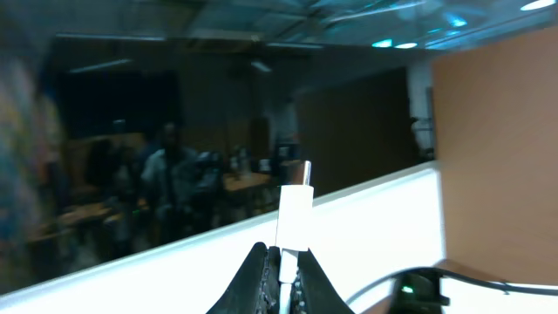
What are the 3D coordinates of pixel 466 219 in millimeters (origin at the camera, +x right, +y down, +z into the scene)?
(668, 224, 1014)

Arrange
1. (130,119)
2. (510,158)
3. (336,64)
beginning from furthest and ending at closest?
(336,64)
(510,158)
(130,119)

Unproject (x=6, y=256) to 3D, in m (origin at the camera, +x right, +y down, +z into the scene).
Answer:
(-0.542, 0.196, 0.554)

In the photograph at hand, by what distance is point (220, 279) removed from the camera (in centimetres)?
62.3

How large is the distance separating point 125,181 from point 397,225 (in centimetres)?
85.6

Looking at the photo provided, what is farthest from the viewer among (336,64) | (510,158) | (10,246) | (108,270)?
(336,64)

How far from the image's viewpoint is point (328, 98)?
1117 millimetres

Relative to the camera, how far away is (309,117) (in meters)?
1.097

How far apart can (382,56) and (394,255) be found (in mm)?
770

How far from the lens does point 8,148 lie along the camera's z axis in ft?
2.178

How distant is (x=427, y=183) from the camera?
104.0 cm

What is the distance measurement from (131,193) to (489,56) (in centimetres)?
113.1

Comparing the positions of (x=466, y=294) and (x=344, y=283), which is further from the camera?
(x=344, y=283)

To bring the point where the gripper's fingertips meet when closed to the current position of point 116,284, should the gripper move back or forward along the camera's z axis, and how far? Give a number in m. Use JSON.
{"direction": "forward", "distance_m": 0.425}

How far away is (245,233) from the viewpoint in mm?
651

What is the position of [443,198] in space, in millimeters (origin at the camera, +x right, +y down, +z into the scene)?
(618, 156, 1073)

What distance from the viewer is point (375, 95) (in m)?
1.135

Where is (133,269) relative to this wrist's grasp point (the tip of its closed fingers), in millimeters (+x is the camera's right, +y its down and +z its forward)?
(-280, 181, 440)

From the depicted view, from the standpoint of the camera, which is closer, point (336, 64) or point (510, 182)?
point (510, 182)

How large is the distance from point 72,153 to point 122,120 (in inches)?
5.88

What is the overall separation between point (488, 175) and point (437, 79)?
368 mm

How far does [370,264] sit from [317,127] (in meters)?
0.521

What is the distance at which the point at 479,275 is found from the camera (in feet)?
3.235

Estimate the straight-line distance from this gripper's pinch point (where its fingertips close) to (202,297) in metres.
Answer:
0.598

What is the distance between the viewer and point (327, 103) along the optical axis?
3.660 feet

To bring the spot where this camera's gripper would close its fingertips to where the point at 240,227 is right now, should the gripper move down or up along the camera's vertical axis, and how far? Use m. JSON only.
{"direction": "down", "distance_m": 0.129}

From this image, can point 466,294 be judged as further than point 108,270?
No
